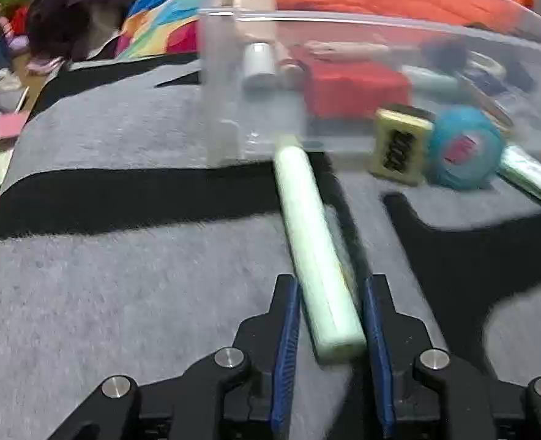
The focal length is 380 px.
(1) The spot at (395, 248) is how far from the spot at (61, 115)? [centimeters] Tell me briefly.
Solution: Straight-line distance, the spot at (61, 115) to the spot at (395, 248): 22.2 cm.
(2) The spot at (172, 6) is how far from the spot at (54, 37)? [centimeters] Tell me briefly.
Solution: Straight-line distance, the spot at (54, 37) to the spot at (172, 6): 40.7 cm.
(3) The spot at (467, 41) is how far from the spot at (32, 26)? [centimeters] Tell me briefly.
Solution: Straight-line distance, the spot at (32, 26) to the spot at (467, 41): 97.4 cm.
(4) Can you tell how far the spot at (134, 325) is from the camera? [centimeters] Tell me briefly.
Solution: The spot at (134, 325) is at a depth of 12.2 cm.
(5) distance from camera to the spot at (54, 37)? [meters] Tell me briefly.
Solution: The camera sees the spot at (54, 37) at a depth of 0.763 m.
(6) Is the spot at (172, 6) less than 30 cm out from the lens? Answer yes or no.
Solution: No.
